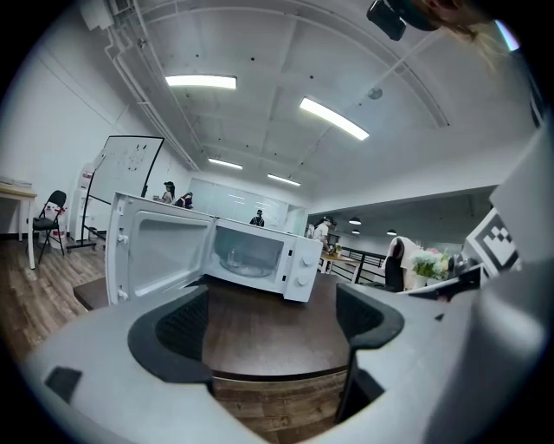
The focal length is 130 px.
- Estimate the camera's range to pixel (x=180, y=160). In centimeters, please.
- It's about 398.9 cm away.
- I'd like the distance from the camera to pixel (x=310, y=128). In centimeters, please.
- About 301.2 cm.
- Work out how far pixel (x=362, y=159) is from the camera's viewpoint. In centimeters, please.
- I'd say 320.2 cm.
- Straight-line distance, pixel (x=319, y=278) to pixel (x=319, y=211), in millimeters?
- ~4615 mm
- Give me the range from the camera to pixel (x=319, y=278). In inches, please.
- Pixel (x=319, y=278) sits about 32.8 in away.
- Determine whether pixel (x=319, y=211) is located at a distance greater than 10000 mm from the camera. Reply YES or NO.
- NO
